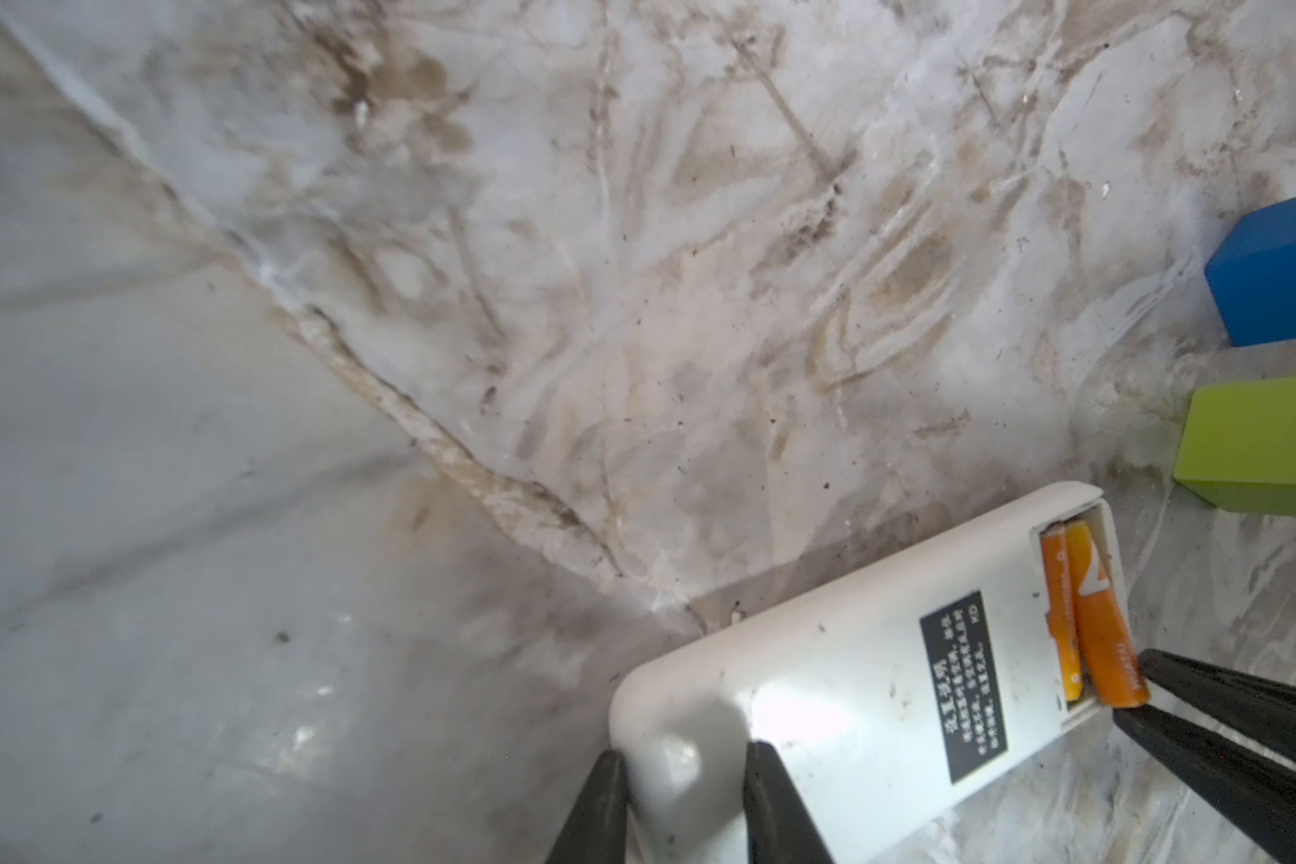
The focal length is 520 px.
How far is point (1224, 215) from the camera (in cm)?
16.7
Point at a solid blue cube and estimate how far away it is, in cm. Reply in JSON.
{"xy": [1270, 280], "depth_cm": 15.4}
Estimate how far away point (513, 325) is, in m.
0.096
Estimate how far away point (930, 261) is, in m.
0.128
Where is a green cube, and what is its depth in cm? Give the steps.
Location: (1280, 443)
Opposite edges: (1273, 513), (1282, 378)
Apparent size = √((1282 - 1273)² + (513 - 378)²) = 135 px
Actual size ≈ 3.7 cm
Distance = focal length · actual size / apparent size = 520 · 3.7 / 135 = 14.3 cm
